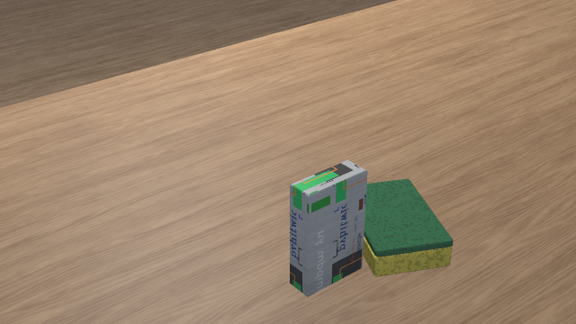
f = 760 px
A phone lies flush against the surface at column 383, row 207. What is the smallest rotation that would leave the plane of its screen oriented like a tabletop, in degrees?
0 deg
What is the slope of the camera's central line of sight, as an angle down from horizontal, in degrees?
30 deg
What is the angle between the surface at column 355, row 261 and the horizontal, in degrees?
90 deg
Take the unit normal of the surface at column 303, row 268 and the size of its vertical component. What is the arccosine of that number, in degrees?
90 deg
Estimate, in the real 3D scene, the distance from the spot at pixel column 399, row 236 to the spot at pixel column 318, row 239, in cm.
8 cm
